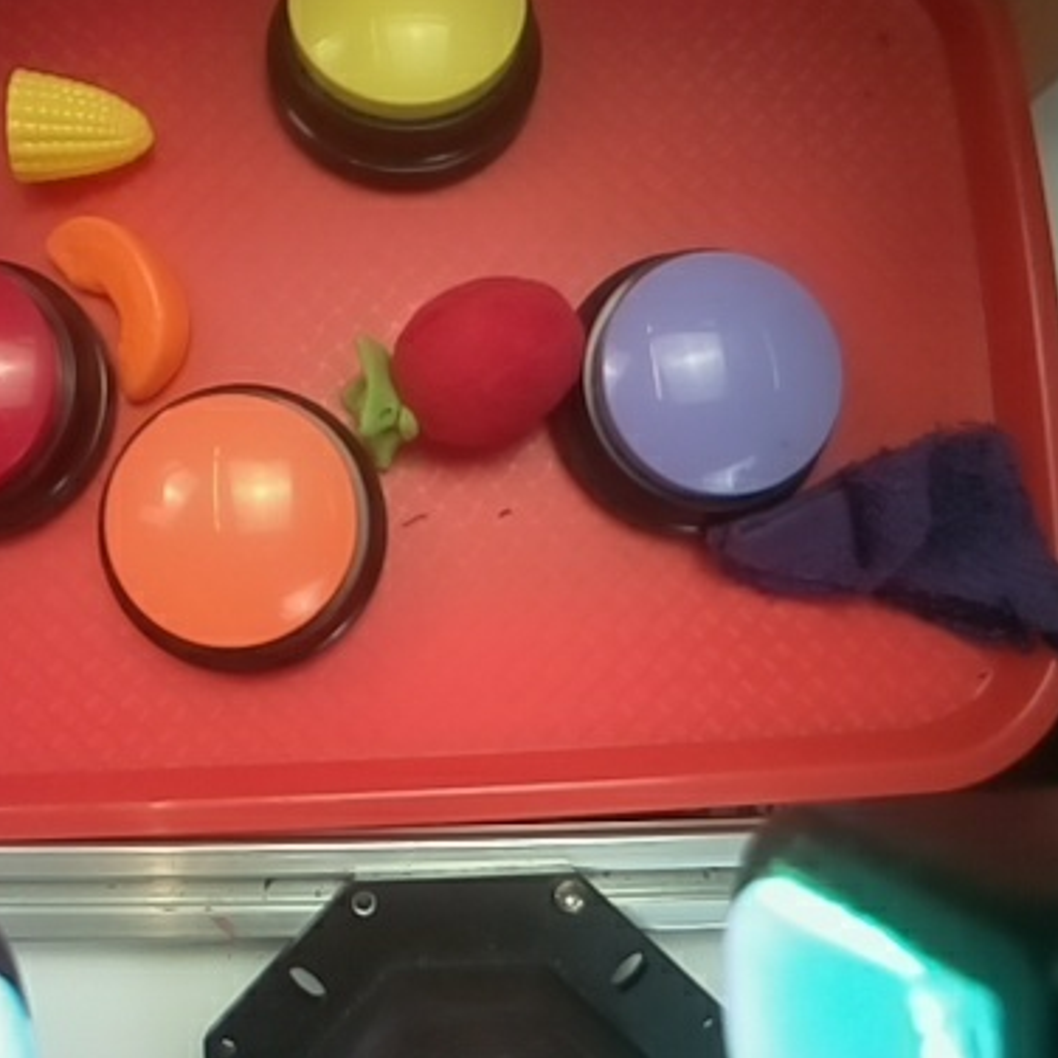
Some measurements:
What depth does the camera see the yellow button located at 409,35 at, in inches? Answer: The yellow button located at 409,35 sits about 10 inches away.
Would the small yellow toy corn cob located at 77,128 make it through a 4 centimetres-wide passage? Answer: Yes
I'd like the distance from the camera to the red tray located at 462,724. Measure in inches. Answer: Looks like 12 inches.
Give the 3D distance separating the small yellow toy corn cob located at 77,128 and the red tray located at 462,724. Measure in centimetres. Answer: They're about 22 centimetres apart.
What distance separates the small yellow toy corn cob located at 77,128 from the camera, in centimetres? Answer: I'd estimate 28 centimetres.
